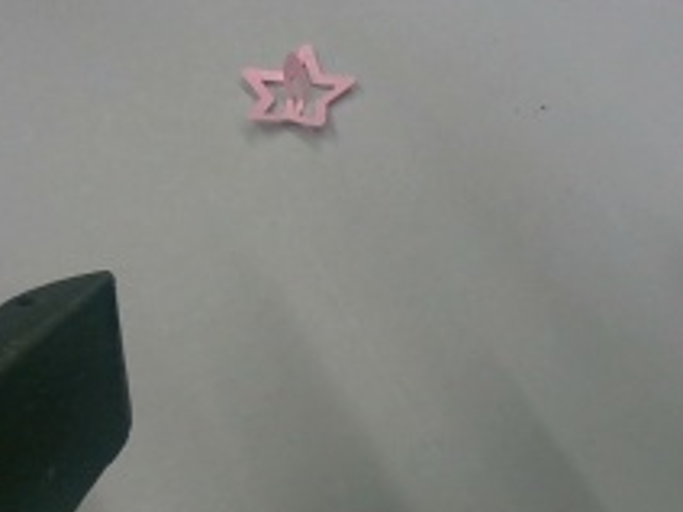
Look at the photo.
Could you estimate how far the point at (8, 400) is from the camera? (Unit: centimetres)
7.1 centimetres
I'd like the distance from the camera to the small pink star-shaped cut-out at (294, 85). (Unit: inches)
7.2 inches
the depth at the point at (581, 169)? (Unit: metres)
0.165 metres
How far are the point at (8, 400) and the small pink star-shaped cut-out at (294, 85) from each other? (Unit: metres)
0.129 metres
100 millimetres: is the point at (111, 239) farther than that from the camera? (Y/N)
Y
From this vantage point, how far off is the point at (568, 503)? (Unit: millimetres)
131 millimetres
